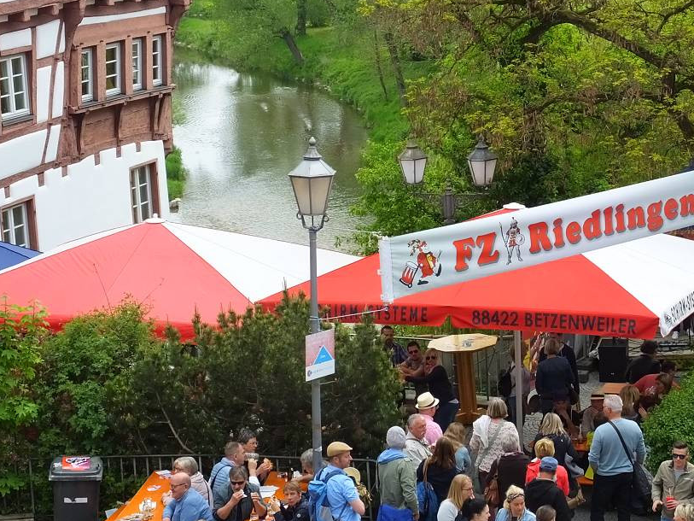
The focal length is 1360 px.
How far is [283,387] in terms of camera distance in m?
13.7

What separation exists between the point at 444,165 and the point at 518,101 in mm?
2810

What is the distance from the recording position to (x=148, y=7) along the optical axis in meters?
25.2

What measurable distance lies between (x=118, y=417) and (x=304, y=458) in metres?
2.52

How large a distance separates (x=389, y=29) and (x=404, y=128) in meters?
24.5

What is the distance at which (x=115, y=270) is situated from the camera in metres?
16.0

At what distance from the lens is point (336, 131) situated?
5423 cm

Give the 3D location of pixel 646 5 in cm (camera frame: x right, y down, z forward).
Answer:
(466, -397, 2095)

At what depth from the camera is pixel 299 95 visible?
208ft

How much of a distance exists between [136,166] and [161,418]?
12042mm

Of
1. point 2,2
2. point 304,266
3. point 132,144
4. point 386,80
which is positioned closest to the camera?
point 304,266

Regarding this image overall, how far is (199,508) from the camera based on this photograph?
11690 mm

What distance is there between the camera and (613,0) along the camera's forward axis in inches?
805

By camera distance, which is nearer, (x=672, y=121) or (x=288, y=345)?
(x=288, y=345)

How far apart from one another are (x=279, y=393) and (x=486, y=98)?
9462 mm

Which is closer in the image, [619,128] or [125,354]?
[125,354]

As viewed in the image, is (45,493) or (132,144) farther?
(132,144)

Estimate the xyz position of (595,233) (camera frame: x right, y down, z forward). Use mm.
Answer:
(2653, -287, 14406)

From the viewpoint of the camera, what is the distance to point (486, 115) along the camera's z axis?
21086mm

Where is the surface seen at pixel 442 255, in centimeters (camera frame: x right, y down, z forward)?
(94, -5, 1336)

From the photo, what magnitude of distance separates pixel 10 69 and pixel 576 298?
11.0 m

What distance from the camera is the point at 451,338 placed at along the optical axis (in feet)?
57.9

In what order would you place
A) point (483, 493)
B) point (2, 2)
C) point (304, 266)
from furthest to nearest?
point (2, 2)
point (304, 266)
point (483, 493)
